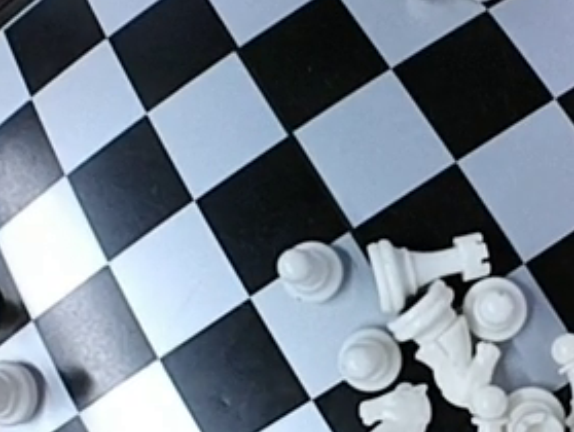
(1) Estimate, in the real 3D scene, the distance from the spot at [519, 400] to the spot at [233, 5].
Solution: 5.4 in
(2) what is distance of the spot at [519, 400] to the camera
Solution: 6.2 in
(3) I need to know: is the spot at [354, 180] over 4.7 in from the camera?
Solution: yes
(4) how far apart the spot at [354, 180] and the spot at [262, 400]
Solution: 2.5 in
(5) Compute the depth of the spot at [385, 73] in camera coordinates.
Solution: 7.3 in
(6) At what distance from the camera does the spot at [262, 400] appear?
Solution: 7.1 in
